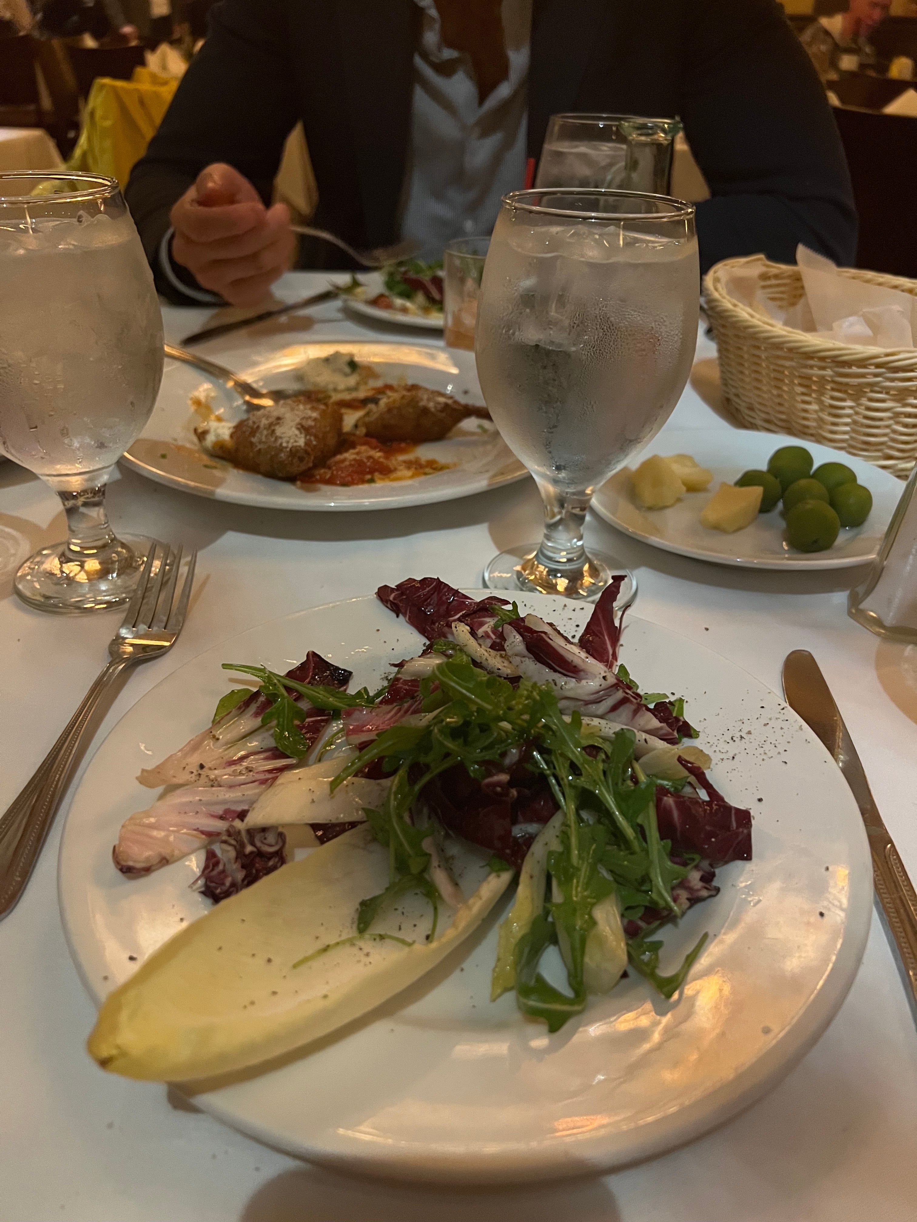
(1) depth check: the clear drinking glass at pixel (581, 353) vs the silver knife at pixel (258, 318), which is farther
Solution: The silver knife.
(2) distance from camera to the point at (156, 1030), in centimetres?
Solution: Roughly 25.2 cm.
(3) How far off is the white dinner plate at pixel (445, 1025) from whoever took this picture, in centimetres?
Solution: Roughly 27.3 cm.
